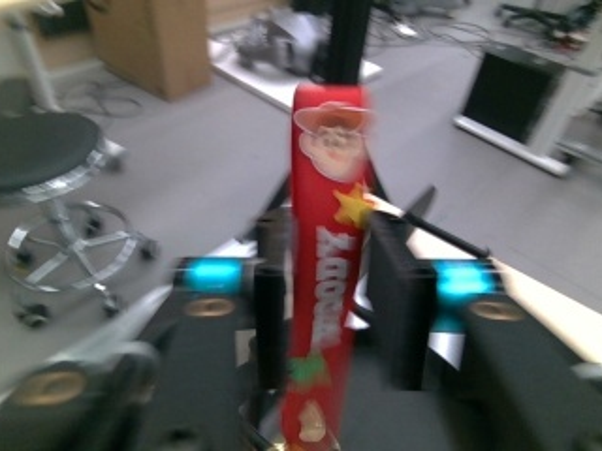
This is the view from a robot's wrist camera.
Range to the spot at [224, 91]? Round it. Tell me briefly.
The spot at [224, 91] appears at a camera distance of 80 inches.

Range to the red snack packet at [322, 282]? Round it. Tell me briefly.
The red snack packet at [322, 282] appears at a camera distance of 4 inches.

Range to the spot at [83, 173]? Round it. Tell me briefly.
The spot at [83, 173] appears at a camera distance of 33 inches.

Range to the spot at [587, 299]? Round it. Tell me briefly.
The spot at [587, 299] appears at a camera distance of 49 inches.

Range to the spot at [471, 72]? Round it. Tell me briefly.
The spot at [471, 72] appears at a camera distance of 94 inches.

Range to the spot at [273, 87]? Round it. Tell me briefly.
The spot at [273, 87] appears at a camera distance of 79 inches.

